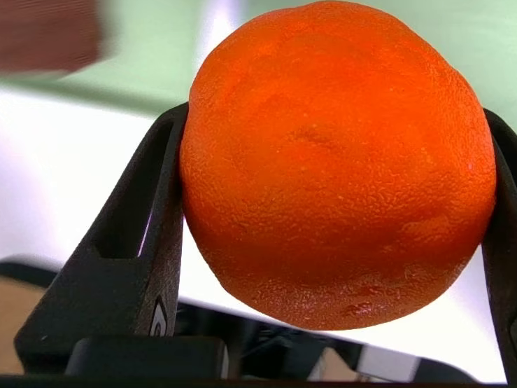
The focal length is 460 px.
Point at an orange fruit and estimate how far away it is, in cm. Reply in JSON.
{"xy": [338, 160], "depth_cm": 8.2}
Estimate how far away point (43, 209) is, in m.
0.30
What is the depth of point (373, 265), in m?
0.09
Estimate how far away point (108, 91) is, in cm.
25.3
